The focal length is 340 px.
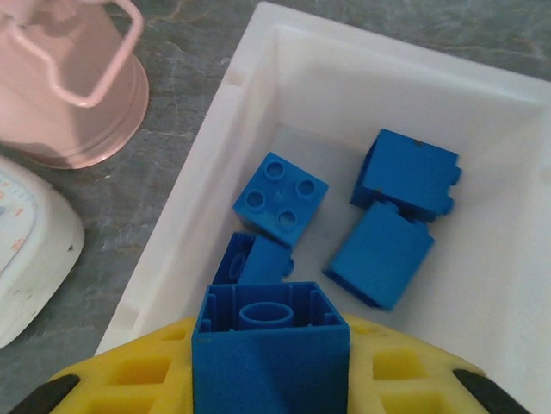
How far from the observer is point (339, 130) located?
0.180 m

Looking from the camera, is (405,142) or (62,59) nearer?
(62,59)

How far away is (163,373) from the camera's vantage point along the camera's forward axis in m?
0.069

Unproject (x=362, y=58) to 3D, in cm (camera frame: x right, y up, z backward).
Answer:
(3.4, 5.6, -12.6)

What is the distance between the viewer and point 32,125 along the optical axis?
0.155 m

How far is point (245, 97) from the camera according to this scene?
0.123m

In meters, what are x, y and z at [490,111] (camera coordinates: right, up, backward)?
(0.082, 0.036, -0.125)

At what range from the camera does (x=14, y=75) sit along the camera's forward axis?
127 millimetres

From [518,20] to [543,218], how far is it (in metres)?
0.180

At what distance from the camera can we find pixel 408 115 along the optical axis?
0.146 metres

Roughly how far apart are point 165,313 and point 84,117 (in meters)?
0.111

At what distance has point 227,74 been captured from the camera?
4.85 inches

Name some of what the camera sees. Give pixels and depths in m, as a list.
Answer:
- blue lego [271,346]: 0.067 m

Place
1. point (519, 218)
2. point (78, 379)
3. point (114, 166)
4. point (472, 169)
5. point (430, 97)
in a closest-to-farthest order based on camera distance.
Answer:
point (78, 379), point (519, 218), point (430, 97), point (472, 169), point (114, 166)

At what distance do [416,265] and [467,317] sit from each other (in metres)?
0.033

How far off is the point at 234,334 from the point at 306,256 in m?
0.116

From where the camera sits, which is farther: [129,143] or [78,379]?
[129,143]

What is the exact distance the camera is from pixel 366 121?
0.161 meters
